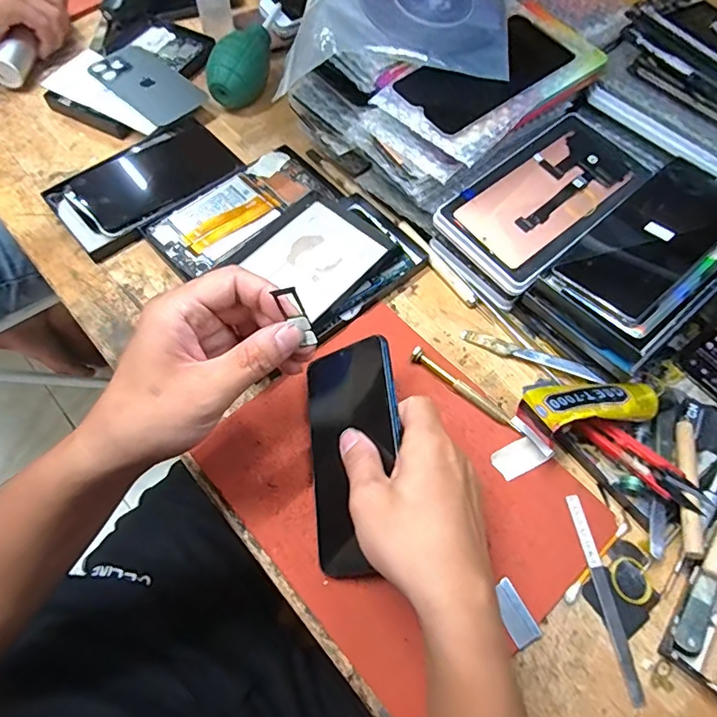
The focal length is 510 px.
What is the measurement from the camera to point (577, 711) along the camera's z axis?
320 mm

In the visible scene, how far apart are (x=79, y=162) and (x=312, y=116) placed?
25.2cm

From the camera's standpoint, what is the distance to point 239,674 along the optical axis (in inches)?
18.00

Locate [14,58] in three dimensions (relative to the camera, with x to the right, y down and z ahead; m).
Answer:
(-0.369, -0.322, 0.551)

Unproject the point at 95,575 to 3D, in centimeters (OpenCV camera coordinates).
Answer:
(-25.4, 21.0, 49.6)

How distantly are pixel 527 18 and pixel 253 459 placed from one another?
1.432 feet

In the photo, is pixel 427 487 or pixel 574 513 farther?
pixel 574 513

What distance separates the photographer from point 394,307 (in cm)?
45.6

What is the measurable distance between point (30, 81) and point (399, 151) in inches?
17.74

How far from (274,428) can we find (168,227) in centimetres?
21.6

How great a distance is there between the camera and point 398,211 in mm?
472

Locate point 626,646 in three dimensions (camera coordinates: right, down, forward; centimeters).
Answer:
(17.5, 18.8, 33.5)

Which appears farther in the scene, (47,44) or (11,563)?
(47,44)

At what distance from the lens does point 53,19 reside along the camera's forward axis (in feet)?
1.848

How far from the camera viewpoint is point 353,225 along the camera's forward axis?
47.2 centimetres

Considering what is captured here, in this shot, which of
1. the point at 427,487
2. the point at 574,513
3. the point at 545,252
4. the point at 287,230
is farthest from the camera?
the point at 287,230

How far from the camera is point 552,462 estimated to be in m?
0.387

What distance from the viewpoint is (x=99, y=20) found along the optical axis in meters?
0.606

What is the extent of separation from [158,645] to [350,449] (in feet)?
0.919

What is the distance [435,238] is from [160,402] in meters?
0.302

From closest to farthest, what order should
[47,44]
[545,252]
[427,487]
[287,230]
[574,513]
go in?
[427,487], [574,513], [545,252], [287,230], [47,44]

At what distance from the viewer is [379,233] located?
1.541 ft

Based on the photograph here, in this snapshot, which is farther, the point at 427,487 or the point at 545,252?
the point at 545,252
